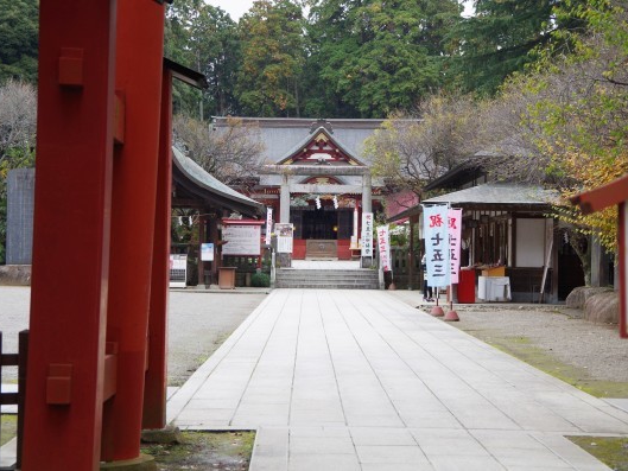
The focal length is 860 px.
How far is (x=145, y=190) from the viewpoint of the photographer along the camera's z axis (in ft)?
17.4

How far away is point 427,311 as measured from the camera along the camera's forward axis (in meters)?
20.7

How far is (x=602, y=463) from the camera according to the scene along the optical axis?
19.5 ft

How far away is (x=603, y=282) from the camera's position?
69.3ft

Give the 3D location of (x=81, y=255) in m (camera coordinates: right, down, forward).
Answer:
(-1.06, 0.09, 3.91)

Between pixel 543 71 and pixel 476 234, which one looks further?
pixel 476 234

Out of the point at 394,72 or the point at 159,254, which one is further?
the point at 394,72

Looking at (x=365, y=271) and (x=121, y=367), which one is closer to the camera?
(x=121, y=367)

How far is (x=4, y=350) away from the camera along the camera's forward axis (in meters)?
11.1

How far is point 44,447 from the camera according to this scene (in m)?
3.93

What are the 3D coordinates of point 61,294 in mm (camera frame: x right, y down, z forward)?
(-1148, 269, 3903)

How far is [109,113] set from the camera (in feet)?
13.2

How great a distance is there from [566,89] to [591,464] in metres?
10.3

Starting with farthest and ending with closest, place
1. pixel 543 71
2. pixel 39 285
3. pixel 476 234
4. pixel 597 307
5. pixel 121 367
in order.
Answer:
pixel 476 234, pixel 543 71, pixel 597 307, pixel 121 367, pixel 39 285

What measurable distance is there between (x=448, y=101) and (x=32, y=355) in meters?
31.7

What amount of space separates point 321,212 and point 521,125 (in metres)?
27.3

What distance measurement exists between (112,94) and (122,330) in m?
1.64

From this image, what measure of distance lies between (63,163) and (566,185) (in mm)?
18841

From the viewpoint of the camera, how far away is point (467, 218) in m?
31.0

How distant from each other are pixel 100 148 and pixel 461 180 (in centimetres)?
2751

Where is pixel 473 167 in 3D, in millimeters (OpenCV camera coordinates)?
(4876, -2074, 26260)

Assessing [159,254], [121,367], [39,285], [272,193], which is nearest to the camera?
[39,285]

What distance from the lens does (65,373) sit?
3.89 metres
